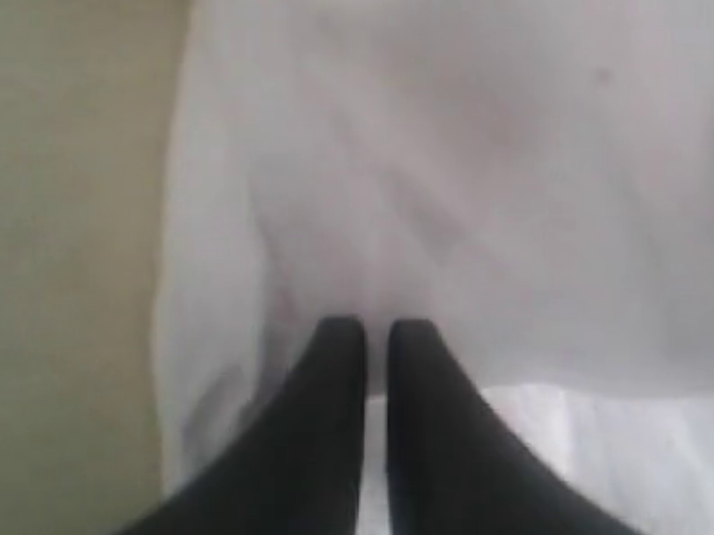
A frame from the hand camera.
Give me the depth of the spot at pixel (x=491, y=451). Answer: 0.088 meters.
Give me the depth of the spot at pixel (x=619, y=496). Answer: 0.171 meters.
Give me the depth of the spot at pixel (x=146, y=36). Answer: 0.122 meters.
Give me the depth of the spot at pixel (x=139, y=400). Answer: 0.117 meters.
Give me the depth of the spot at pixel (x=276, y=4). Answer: 0.134 meters.
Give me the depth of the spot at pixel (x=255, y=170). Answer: 0.130 meters.
